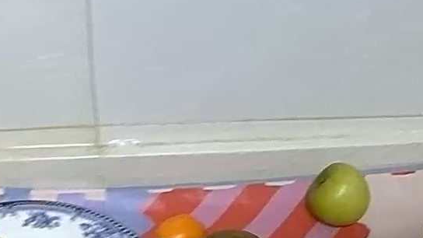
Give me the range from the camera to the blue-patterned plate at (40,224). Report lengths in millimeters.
Depth: 342 mm.
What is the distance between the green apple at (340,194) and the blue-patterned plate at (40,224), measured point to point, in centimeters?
That's roughly 23.0 cm.
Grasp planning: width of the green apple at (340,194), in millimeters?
About 48 mm, judging by the image.
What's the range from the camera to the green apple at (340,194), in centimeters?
The camera is 35.5 cm from the green apple at (340,194).
